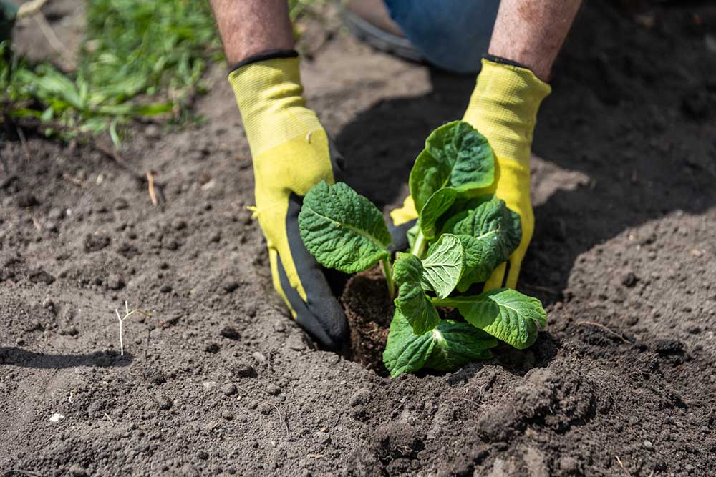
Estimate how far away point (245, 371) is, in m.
1.48
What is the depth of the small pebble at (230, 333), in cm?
151.1
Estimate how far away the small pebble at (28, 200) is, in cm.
163.4
